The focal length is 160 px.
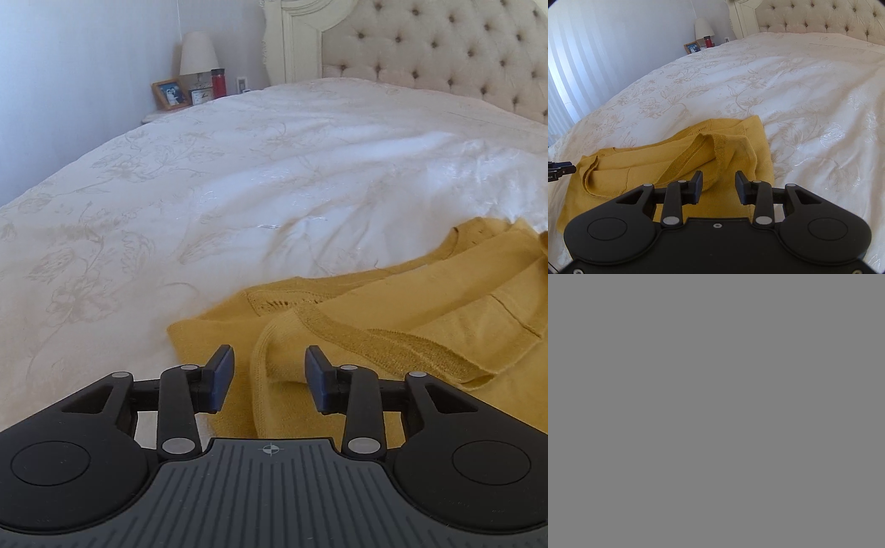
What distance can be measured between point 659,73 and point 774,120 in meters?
0.649

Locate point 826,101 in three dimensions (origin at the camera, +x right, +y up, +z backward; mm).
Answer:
(219, 74, -259)

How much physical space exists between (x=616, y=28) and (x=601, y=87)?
0.574m

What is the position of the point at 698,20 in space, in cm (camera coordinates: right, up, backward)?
(-21.4, 125.3, -130.9)

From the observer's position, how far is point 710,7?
123.4 cm

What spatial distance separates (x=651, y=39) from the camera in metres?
1.239

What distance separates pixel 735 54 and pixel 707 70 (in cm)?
24.2

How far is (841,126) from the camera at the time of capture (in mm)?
203

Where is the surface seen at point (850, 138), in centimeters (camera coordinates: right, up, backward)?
(20.8, 0.0, -18.1)

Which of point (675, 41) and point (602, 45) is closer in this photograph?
point (602, 45)

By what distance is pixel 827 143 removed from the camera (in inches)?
7.48

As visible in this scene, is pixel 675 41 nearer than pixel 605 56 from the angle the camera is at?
No

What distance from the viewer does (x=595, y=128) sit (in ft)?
1.513

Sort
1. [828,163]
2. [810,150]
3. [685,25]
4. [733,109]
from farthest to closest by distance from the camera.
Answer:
[685,25] > [733,109] > [810,150] > [828,163]

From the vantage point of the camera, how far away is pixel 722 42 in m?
1.475

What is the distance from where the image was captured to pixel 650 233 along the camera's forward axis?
46 millimetres

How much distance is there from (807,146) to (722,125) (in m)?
0.149

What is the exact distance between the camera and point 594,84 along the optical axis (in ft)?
3.326

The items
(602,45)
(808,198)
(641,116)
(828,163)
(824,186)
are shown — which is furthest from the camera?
(602,45)

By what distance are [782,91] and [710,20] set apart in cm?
159.7

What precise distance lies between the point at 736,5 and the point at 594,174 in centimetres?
151.7

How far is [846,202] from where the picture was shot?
4.81 inches

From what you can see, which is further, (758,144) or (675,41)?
(675,41)
